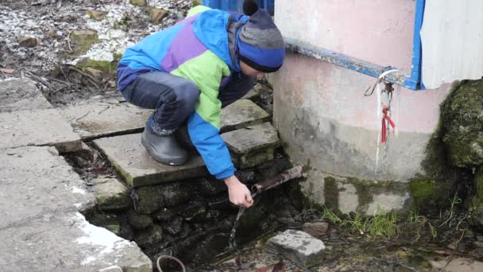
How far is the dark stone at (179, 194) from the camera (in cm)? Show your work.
Edges: (163, 197), (192, 189)
Actual size ≈ 15.5 cm
Size in the image = √((192 − 163)² + (197 − 189)²) = 30 px
Focal length ≈ 620 px
Distance from the camera = focal length × actual size ÷ size in the image = 620 × 15.5 ÷ 30 = 320.3 cm
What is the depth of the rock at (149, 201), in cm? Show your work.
Edges: (132, 198), (164, 199)
Actual size ≈ 16.1 cm
Size in the image = √((164 − 132)² + (199 − 198)²) = 32 px
Distance from the camera = focal length × actual size ÷ size in the image = 620 × 16.1 ÷ 32 = 311.9 cm
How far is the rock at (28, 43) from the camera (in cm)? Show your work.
Edges: (18, 42), (37, 42)
Actual size ≈ 13.7 cm
Size in the image = 37 − 18 = 19 px
Distance from the camera = focal length × actual size ÷ size in the image = 620 × 13.7 ÷ 19 = 447.1 cm
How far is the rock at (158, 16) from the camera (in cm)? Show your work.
Edges: (149, 12), (168, 12)
Actual size ≈ 14.8 cm
Size in the image = 168 − 149 = 19 px
Distance from the camera = focal length × actual size ÷ size in the image = 620 × 14.8 ÷ 19 = 482.9 cm
